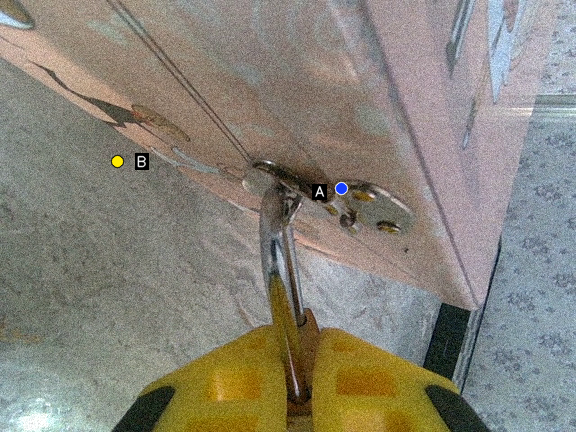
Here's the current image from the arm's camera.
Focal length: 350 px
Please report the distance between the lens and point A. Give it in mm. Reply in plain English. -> Point A sits about 67 millimetres away.
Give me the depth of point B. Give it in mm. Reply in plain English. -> 101 millimetres, roughly.
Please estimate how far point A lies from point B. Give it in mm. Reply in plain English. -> Somewhere around 69 millimetres.
